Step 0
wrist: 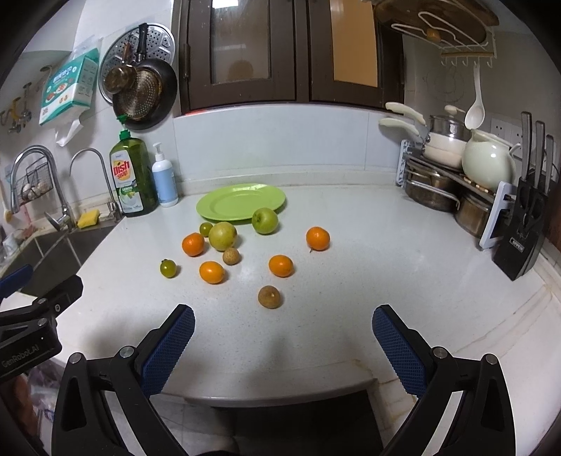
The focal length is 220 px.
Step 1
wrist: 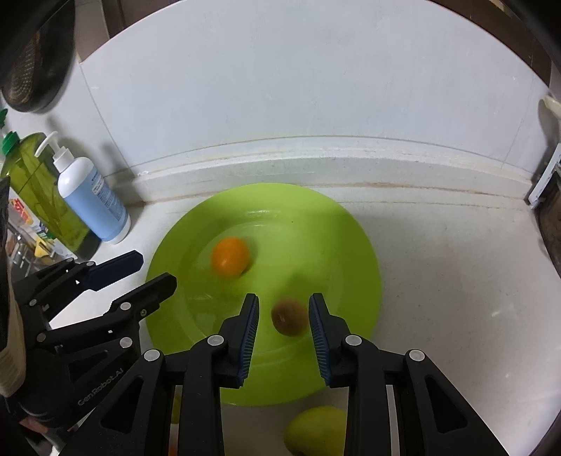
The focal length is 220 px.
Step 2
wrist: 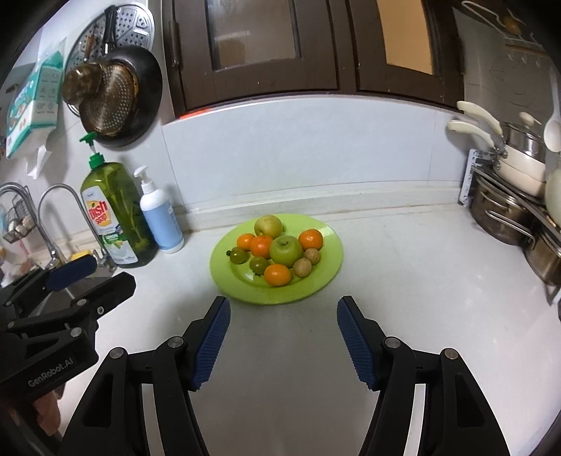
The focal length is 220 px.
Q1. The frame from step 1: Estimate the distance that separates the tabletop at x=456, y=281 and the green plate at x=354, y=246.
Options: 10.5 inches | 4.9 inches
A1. 4.9 inches

